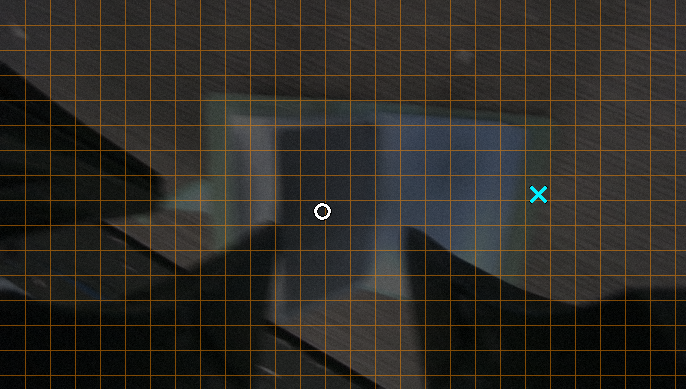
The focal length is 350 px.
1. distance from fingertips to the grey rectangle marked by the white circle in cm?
Straight-line range from the fingertips to the grey rectangle marked by the white circle: 1.5 cm.
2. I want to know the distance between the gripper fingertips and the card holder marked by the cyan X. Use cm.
Measured at the fingertips, my distance to the card holder marked by the cyan X is 9.6 cm.
